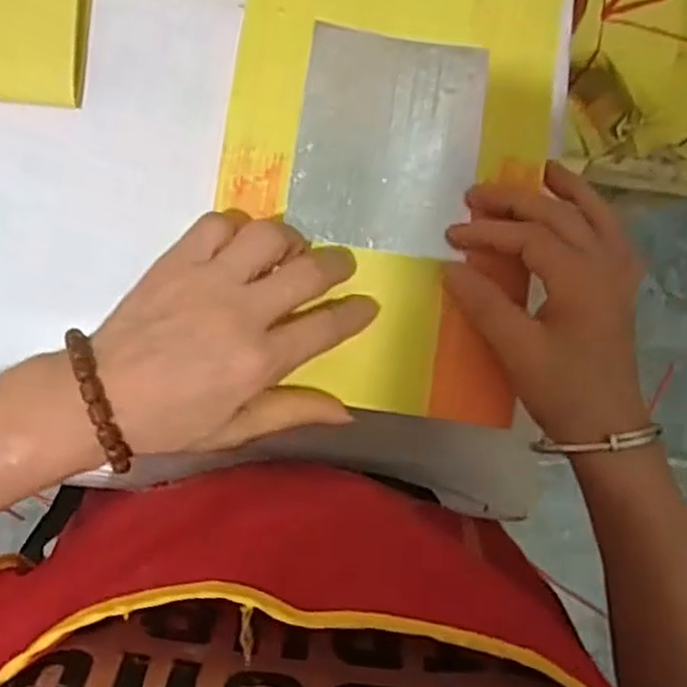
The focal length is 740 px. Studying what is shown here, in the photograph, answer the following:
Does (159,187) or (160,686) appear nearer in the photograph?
(160,686)

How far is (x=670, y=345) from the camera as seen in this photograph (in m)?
1.416

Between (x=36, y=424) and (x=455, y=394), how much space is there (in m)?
0.184

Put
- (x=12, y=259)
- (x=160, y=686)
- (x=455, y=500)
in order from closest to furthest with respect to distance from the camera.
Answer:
(x=160, y=686) < (x=455, y=500) < (x=12, y=259)

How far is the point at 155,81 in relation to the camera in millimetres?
508

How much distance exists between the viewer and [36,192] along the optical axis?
20.03 inches

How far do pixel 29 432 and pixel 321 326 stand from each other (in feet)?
0.409

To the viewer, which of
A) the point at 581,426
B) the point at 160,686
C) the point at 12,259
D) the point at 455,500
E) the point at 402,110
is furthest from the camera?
the point at 12,259

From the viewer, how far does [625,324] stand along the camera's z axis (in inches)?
13.09

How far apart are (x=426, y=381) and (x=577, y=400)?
0.070m

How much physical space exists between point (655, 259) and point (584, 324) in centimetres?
119.1

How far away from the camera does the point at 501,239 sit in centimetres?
33.5

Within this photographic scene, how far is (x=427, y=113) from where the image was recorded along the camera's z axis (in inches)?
14.19

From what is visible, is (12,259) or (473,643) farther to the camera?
(12,259)

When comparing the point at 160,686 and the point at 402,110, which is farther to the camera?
the point at 402,110

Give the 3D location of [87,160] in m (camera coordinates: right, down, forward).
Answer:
(-0.180, -0.129, 0.516)

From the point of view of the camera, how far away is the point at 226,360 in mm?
287

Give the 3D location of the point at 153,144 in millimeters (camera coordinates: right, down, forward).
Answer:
(-136, -142, 522)

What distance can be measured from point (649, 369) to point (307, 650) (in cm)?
135.6

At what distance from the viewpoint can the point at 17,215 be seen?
0.509m

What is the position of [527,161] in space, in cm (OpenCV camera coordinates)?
(9.0, -8.9, 36.0)

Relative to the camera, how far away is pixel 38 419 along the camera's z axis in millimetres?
290

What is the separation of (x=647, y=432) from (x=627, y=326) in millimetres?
48
